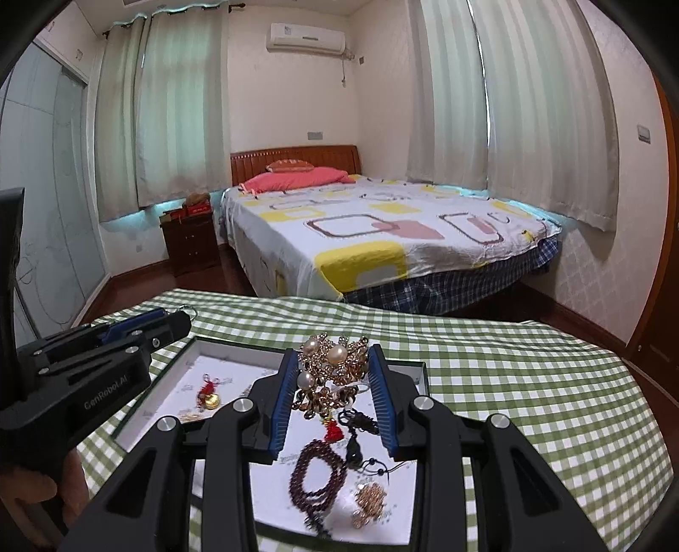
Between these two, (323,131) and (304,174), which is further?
(323,131)

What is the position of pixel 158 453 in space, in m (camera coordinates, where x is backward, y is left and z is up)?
(-0.049, 0.048, -0.045)

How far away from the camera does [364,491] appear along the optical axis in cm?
18.0

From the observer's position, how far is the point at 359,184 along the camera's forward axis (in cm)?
203.0

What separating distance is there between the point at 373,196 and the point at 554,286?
3.971ft

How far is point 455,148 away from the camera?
1.438 metres

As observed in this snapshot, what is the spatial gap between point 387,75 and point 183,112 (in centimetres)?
189.4

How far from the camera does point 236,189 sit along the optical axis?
2.063 m

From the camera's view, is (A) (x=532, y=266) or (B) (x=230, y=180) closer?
(A) (x=532, y=266)

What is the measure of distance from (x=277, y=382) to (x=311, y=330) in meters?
0.309

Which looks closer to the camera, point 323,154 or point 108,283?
point 108,283

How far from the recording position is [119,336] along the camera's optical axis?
0.398 feet

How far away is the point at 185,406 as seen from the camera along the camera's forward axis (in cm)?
27.0

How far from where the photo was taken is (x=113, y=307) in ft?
4.976

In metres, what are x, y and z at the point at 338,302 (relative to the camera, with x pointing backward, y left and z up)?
(-0.518, -0.015, -0.022)

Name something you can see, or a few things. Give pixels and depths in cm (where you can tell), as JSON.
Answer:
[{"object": "gold pearl brooch", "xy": [333, 367], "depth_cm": 12.2}, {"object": "black cord pendant", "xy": [354, 454]}, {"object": "red knot", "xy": [208, 389], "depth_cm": 29.1}, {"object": "dark bead bracelet", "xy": [317, 476]}]

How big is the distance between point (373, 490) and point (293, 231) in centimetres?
61.9

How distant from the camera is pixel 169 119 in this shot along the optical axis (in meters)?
1.580
